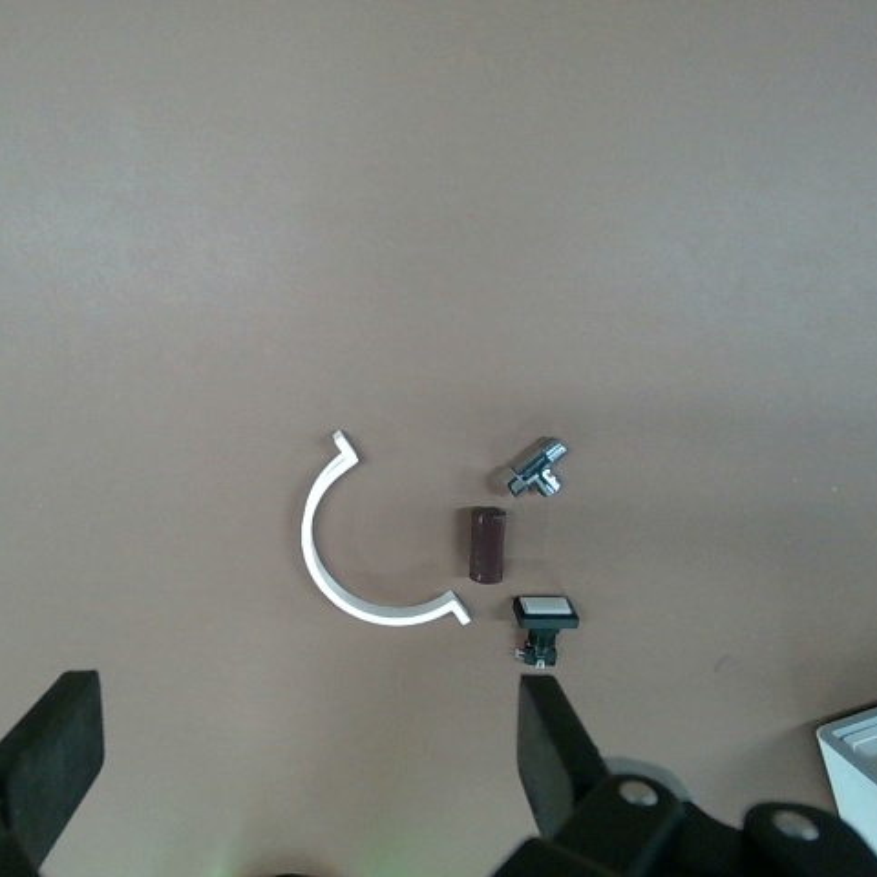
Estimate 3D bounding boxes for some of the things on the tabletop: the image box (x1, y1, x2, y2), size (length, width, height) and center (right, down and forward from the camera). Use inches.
- dark brown cylinder: [470, 506, 506, 585], [2.4, 1.1, 1.0], [1.6, 3.5, 24.3] in
- white curved plastic part: [301, 431, 470, 627], [7.8, 3.7, 0.7], [-2.6, 3.9, 24.0] in

